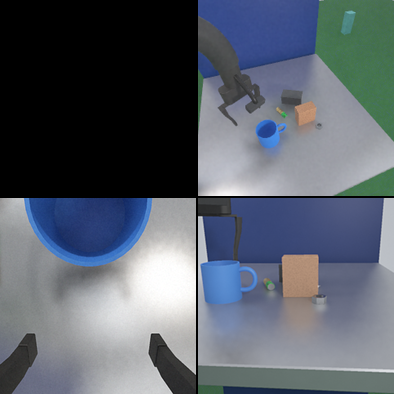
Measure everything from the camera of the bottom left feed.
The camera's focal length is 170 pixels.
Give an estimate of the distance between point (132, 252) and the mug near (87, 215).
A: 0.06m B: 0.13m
A: 0.06m
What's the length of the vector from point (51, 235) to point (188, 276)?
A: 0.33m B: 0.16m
B: 0.16m
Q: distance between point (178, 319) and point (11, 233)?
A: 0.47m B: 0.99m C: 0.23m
C: 0.23m
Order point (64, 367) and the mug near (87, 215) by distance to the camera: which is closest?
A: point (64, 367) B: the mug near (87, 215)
B: the mug near (87, 215)
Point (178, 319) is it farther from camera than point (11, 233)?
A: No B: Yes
B: Yes
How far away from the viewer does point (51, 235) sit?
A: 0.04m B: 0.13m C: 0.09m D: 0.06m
B: 0.13m
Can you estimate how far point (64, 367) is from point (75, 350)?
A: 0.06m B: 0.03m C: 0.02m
B: 0.03m
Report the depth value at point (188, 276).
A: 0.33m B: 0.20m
B: 0.20m
